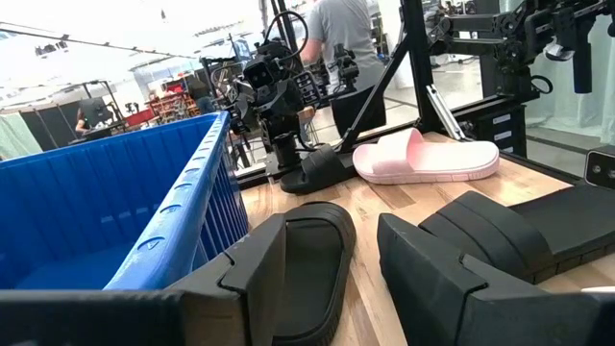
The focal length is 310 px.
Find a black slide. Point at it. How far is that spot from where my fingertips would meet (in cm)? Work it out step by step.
Where the fingertips would meet: at (338, 230), depth: about 11.0 cm
Black slide: at (328, 167), depth: about 62.3 cm
Forward = object depth - fingertip depth = 62.3 - 11.0 = 51.3 cm
Right of the fingertips: about 2.7 cm
Down from the fingertips: about -3.5 cm
Distance = sqrt(forward^2 + right^2 + down^2) = sqrt(51.3^2 + 2.7^2 + (-3.5)^2) = 51.5 cm
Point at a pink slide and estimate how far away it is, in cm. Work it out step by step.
Location: (405, 160)
Edge pixels: (353, 158), (498, 152)
Size in pixels = sqrt((498 - 353)^2 + (158 - 152)^2) = 145 px
Actual size: about 24.7 cm
Depth = focal length * actual size / size in pixels = 310 * 24.7 / 145 = 52.8 cm
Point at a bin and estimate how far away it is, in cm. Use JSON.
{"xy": [122, 210], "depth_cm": 57.6}
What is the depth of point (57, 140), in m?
5.094
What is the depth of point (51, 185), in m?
0.535
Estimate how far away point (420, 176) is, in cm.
52.8
